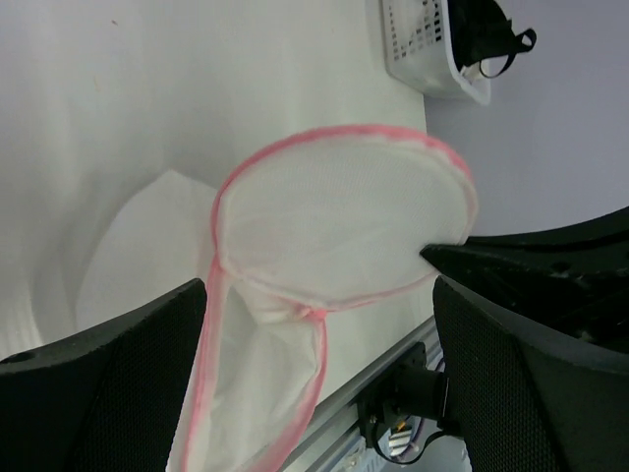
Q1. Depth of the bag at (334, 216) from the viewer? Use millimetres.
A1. 226

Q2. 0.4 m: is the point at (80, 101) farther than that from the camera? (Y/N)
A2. N

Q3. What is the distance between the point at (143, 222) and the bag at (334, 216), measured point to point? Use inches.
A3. 5.3

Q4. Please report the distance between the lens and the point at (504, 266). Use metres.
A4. 0.224

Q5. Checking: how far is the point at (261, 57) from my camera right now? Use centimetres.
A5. 36.4

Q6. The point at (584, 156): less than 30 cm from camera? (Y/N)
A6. N

